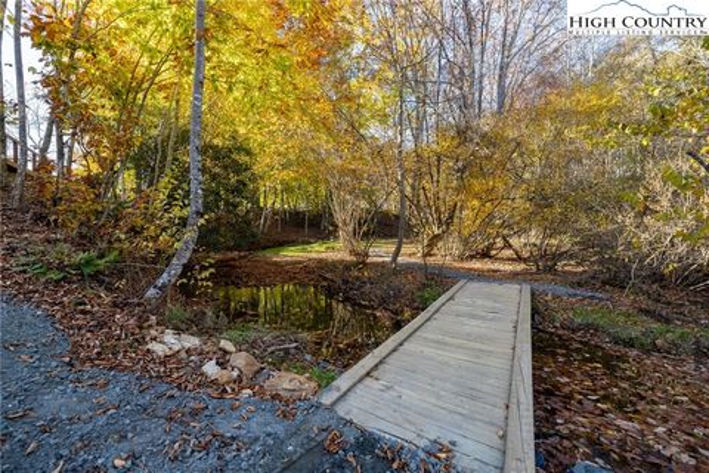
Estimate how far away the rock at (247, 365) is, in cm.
318.9
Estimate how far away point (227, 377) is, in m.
2.965
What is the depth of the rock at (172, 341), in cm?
343.0
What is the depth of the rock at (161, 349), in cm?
327.7
